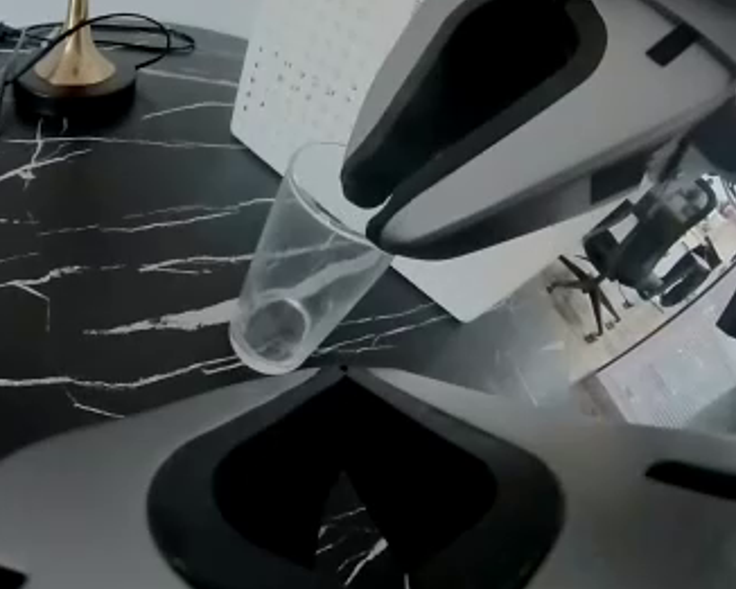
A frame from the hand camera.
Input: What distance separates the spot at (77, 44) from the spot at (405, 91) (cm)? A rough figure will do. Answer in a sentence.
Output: Between the spot at (77, 44) and the spot at (405, 91), the distance is 34 centimetres.
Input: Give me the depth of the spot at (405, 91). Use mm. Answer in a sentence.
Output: In camera coordinates, the spot at (405, 91) has a depth of 104 millimetres.
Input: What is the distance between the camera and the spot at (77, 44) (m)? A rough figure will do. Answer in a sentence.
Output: The spot at (77, 44) sits 0.19 metres from the camera.
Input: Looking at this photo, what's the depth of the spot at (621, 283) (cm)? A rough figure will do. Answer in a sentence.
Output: The camera is separated from the spot at (621, 283) by 157 centimetres.
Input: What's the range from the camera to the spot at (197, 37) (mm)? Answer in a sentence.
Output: The spot at (197, 37) sits 403 millimetres from the camera.
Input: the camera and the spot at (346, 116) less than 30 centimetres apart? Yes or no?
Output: Yes.
